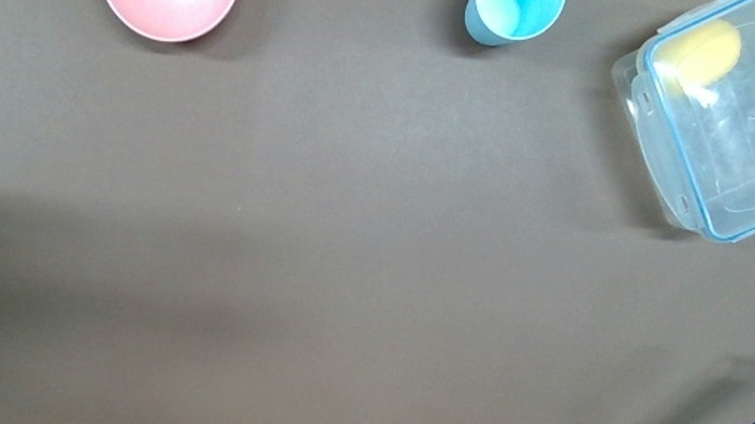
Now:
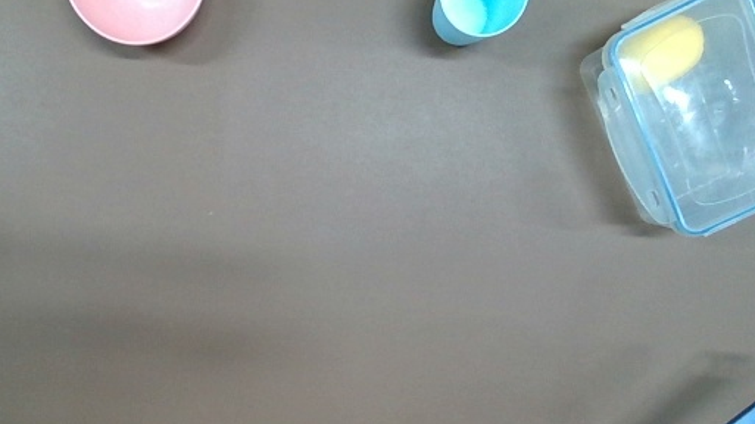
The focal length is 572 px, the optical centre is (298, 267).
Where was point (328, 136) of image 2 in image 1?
[358, 134]
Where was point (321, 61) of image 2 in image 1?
[352, 59]
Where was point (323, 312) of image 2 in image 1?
[347, 308]
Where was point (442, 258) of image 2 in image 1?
[467, 257]
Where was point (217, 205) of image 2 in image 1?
[245, 200]
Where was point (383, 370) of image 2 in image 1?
[405, 366]
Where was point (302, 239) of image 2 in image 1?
[329, 236]
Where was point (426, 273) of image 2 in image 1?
[450, 271]
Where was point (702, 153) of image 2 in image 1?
[734, 160]
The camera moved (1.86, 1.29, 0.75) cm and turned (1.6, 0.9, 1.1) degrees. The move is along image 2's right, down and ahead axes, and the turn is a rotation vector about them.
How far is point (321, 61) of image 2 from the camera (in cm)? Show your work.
Same point in image 1: (352, 59)
Lens distortion: small
Without the rotation = (352, 59) rotated by (-1.6, -0.9, -1.1) degrees = (339, 76)
Parallax in x = 339 − 321 = 18 px
Pixels from centre = 339 − 298 = 41 px
Depth = (focal length × move right − pixels from centre × move ahead) ÷ parallax = (572 × 1.86 − 41 × 0.75) ÷ 18 = (1063.92 − 30.75) ÷ 18 = 1033.17 ÷ 18 = 57.4 cm
